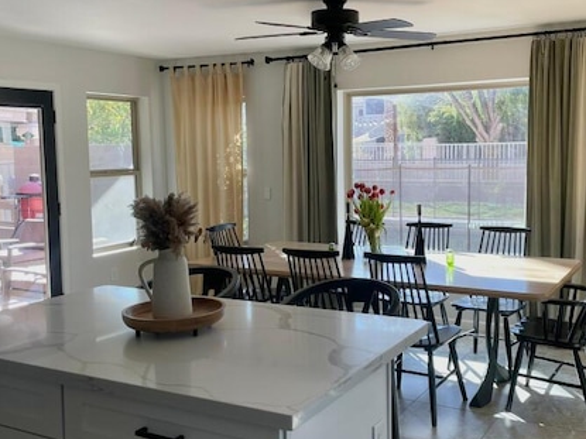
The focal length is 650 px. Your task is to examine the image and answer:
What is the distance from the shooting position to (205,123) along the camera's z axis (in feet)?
21.2

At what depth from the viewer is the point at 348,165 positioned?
5948 mm

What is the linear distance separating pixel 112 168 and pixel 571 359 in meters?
4.48

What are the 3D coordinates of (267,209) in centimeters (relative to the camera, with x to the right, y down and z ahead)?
(-24, -10, 630)

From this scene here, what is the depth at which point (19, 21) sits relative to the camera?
4.70m

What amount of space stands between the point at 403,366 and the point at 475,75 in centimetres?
241

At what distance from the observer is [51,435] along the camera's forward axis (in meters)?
1.79

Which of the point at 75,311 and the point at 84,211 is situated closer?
the point at 75,311

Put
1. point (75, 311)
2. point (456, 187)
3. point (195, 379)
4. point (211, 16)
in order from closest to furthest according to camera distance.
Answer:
point (195, 379) < point (75, 311) < point (211, 16) < point (456, 187)

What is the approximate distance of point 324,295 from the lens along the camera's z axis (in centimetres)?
318

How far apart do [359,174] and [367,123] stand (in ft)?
1.54

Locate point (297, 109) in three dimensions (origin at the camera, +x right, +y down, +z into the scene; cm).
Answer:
(4, -100, 587)

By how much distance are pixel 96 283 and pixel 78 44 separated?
215 cm

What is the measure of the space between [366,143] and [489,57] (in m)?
1.36

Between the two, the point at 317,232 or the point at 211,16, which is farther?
the point at 317,232

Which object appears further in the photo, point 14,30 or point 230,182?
point 230,182

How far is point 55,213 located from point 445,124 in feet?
11.3

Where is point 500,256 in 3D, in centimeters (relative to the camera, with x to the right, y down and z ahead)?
(143, 25, 437)

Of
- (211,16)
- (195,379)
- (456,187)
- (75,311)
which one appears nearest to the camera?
(195,379)

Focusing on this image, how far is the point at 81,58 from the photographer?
592 centimetres

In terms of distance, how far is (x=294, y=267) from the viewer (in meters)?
3.93

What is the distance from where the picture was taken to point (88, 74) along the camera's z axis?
6.00 meters

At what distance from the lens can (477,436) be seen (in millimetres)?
3314
